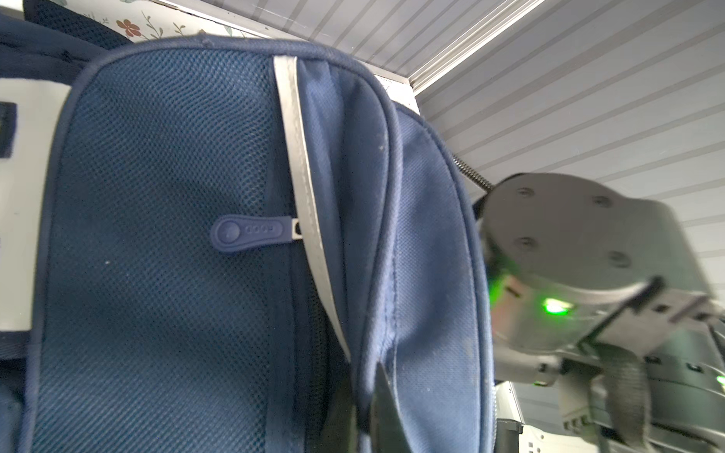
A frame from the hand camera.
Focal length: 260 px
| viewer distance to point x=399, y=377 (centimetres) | 8 |
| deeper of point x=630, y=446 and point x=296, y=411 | point x=630, y=446 |
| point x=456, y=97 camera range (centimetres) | 69 |
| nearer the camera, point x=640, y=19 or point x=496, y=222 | point x=496, y=222 |
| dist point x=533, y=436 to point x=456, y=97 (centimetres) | 68 |
